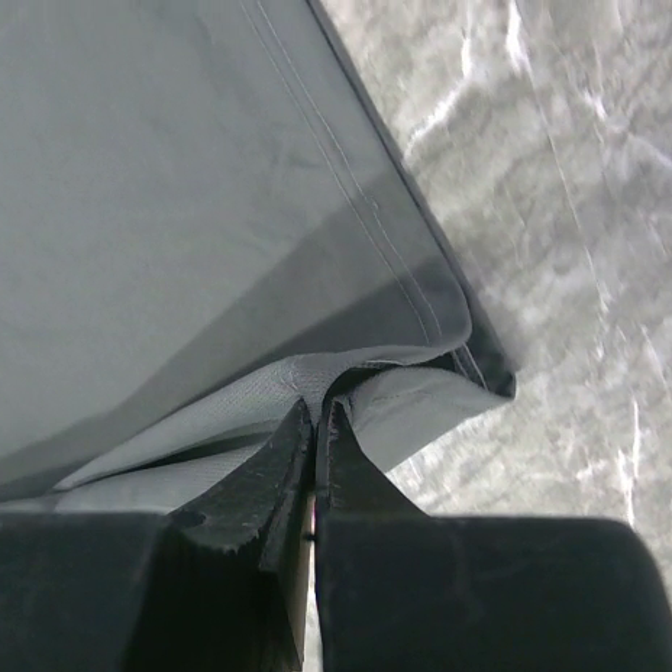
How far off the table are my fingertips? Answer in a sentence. To bring its tips level with the table, the hand must descend 0.086 m.
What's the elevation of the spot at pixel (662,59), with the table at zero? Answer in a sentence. Relative to the table, the height of the spot at pixel (662,59) is 0.000 m.
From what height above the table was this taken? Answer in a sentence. The camera is 0.213 m above the table.
